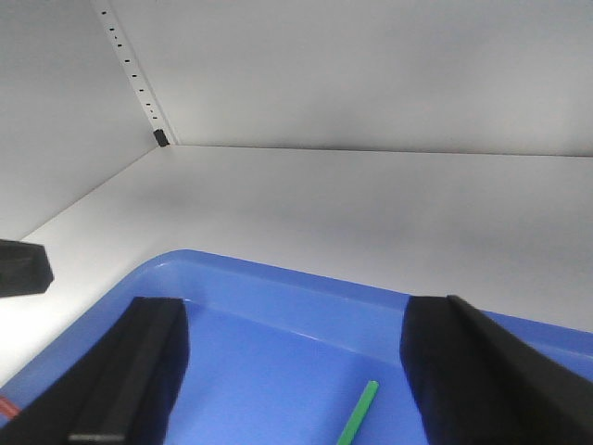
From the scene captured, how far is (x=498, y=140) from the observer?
0.394 m

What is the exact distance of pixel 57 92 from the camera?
0.538m

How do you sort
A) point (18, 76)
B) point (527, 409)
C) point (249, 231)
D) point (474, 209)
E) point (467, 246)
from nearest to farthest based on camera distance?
point (527, 409) < point (467, 246) < point (474, 209) < point (249, 231) < point (18, 76)

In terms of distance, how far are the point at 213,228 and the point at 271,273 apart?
0.148 metres

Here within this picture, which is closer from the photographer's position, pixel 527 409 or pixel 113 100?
pixel 527 409

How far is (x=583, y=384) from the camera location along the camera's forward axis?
77 millimetres

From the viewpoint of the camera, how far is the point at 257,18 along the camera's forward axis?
17.87 inches

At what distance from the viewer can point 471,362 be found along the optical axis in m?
0.089

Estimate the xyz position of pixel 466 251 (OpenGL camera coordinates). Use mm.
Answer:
(115, -29, -307)

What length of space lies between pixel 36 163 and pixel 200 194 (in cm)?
19.8

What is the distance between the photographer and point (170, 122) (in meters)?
0.623

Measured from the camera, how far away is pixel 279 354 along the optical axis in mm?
273

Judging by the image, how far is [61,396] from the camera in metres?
0.081

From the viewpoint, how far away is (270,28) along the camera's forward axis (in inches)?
17.85

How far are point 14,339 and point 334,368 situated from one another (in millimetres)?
272

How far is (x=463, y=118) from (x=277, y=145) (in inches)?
8.66

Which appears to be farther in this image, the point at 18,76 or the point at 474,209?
the point at 18,76

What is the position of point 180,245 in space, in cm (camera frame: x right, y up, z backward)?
(-10.4, -3.4, -41.8)

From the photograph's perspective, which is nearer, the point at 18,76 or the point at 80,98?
the point at 18,76

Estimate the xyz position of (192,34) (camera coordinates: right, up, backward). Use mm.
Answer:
(-113, 193, -512)

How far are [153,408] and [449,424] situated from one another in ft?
0.174

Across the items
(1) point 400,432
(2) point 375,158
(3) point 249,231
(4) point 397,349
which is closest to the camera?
(1) point 400,432

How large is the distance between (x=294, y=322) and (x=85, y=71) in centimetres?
44.6
